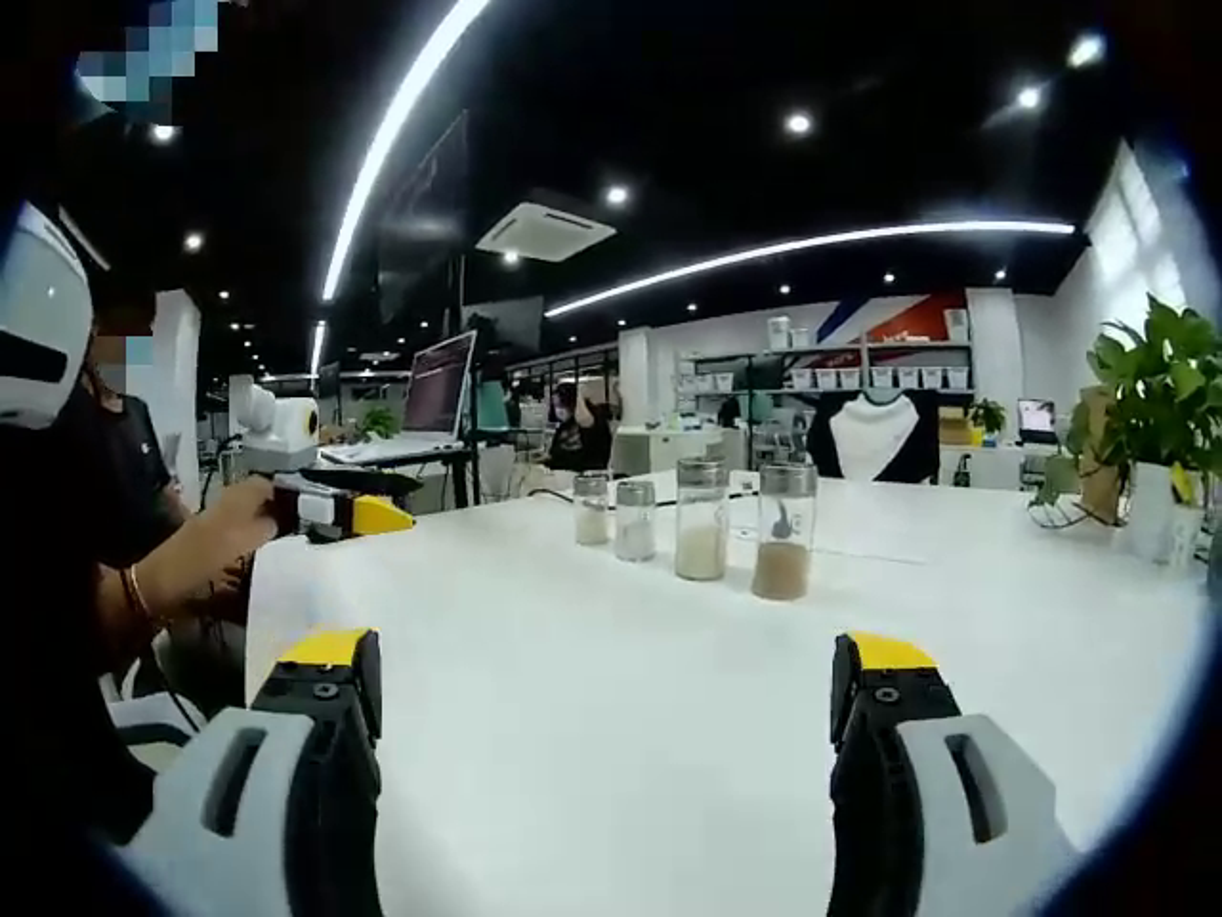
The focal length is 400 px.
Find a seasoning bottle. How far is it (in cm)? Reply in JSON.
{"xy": [701, 533], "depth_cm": 38.9}
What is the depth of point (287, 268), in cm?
293.3
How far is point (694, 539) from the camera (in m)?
0.394
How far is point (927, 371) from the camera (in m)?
3.444
